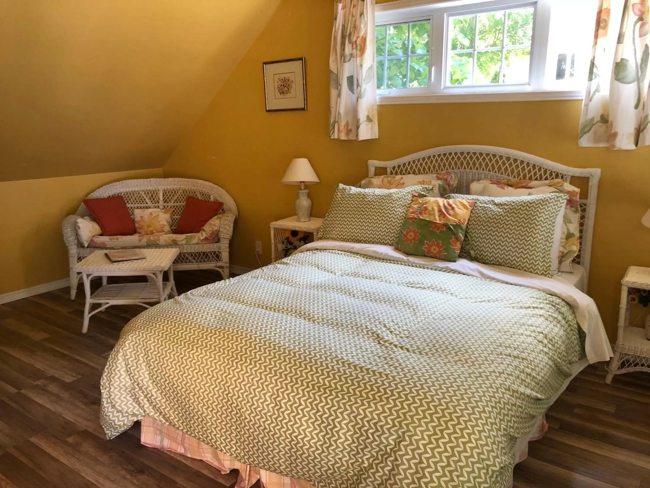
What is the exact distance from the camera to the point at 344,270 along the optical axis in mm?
2439

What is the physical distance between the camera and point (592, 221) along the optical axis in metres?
2.63

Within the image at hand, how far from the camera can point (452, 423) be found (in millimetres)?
1286

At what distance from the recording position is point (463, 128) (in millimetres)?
3018

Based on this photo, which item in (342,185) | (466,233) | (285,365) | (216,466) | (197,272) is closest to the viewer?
(285,365)

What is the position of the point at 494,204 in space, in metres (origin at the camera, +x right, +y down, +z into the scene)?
(0.89, -0.21, 2.46)

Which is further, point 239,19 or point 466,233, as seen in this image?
point 239,19

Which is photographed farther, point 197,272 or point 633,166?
point 197,272

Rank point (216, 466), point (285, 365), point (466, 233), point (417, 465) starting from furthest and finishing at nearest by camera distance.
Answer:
1. point (466, 233)
2. point (216, 466)
3. point (285, 365)
4. point (417, 465)

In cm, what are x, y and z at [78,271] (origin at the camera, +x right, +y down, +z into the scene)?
(-160, 18, 307)

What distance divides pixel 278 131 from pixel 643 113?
248 centimetres

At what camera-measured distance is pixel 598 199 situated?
2.66 meters

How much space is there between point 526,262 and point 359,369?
4.02 ft

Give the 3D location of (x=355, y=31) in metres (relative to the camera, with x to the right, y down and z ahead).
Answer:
(0.20, -1.39, 3.10)

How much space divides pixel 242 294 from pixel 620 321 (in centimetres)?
189

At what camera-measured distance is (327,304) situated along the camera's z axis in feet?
6.50

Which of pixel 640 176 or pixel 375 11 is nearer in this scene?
pixel 640 176

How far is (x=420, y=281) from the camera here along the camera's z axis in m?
2.23

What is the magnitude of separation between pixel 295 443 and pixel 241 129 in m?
3.09

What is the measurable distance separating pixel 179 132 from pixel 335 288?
9.27ft

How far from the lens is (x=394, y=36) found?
3.24 metres

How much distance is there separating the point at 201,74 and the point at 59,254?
6.45ft

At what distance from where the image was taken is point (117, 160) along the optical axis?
13.6 feet
